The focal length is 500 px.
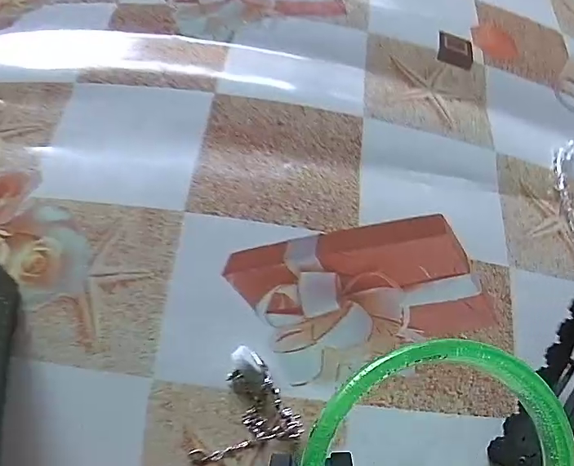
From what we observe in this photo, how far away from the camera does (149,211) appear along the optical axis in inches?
7.32

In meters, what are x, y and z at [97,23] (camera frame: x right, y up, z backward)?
(-0.097, 0.113, -0.234)

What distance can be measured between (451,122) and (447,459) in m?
0.155

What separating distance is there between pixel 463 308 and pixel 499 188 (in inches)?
2.61

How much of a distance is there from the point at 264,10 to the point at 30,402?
8.41 inches

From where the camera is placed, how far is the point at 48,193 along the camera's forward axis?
185 millimetres

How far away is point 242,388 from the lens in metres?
0.158

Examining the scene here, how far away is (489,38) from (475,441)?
22.6 cm

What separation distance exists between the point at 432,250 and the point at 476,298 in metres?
0.026

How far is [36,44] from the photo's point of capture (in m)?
0.224

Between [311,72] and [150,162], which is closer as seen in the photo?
[150,162]

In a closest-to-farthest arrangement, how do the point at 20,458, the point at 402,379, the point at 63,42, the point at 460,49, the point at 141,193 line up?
the point at 20,458 < the point at 402,379 < the point at 141,193 < the point at 63,42 < the point at 460,49

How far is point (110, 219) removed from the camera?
0.182 m

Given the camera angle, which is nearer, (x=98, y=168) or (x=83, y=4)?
(x=98, y=168)

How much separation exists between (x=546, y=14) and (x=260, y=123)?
0.231 m

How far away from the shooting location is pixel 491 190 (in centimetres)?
21.4

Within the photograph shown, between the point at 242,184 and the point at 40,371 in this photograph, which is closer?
the point at 40,371

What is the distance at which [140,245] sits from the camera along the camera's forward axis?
0.179 m

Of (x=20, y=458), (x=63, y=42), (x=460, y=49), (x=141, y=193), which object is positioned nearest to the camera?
(x=20, y=458)

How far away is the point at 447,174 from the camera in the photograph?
0.702 feet

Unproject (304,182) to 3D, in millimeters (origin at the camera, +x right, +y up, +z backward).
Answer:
(7, 20, -201)

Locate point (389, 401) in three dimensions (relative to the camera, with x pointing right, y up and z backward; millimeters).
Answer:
(35, -57, -162)

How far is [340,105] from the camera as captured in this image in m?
0.224
